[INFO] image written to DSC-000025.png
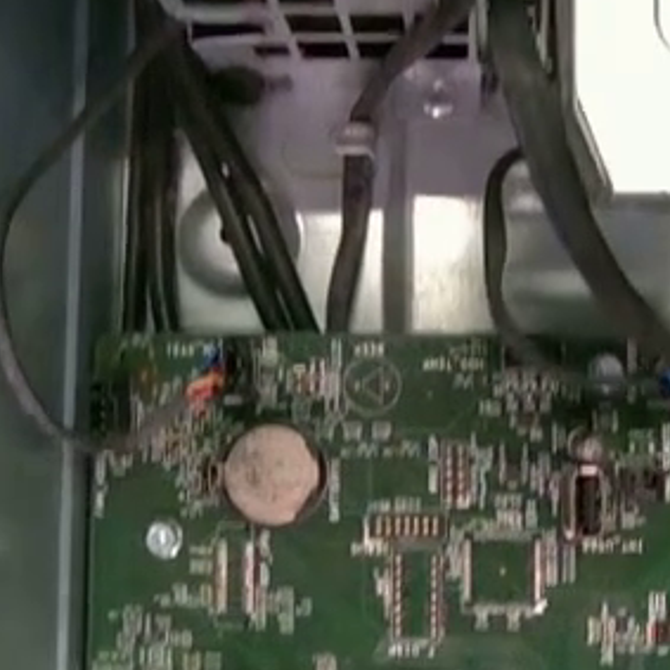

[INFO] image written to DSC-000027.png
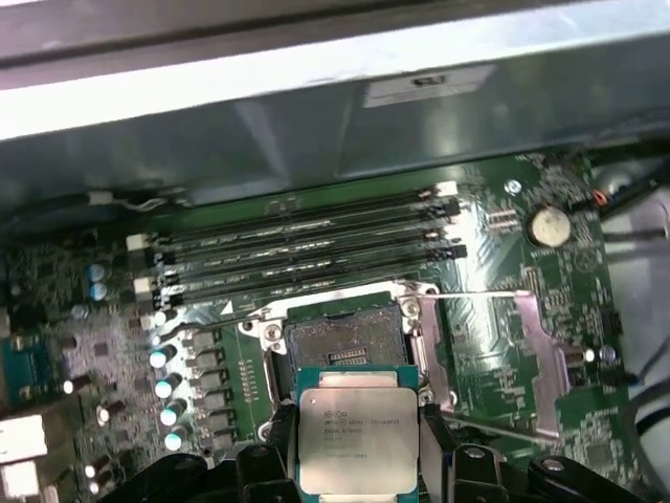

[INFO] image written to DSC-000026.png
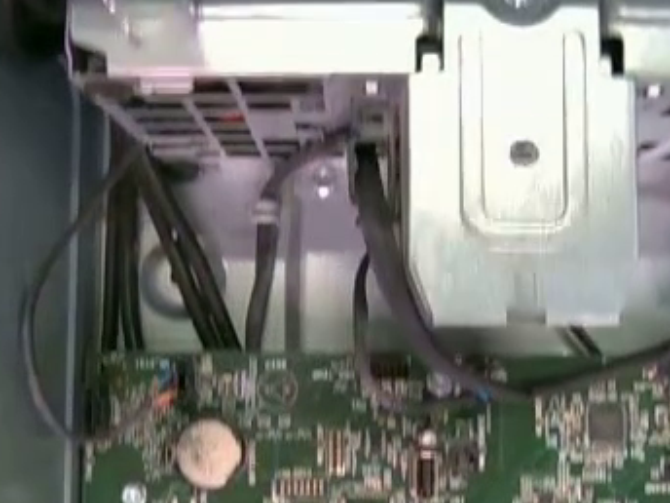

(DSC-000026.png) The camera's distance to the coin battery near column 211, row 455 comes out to 23.5 cm.
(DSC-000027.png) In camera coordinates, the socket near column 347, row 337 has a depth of 21.0 cm.
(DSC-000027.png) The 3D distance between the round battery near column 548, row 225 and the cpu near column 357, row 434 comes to 14.2 cm.
